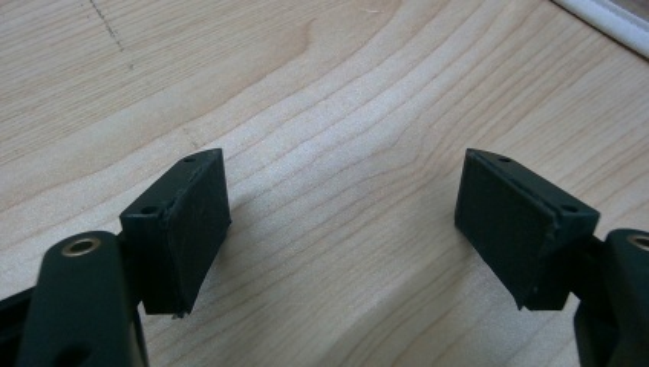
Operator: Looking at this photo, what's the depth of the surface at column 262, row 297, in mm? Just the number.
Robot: 92
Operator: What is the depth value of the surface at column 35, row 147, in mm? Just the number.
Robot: 110
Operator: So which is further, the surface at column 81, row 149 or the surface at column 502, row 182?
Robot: surface at column 81, row 149
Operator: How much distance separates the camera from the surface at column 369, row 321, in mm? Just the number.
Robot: 90
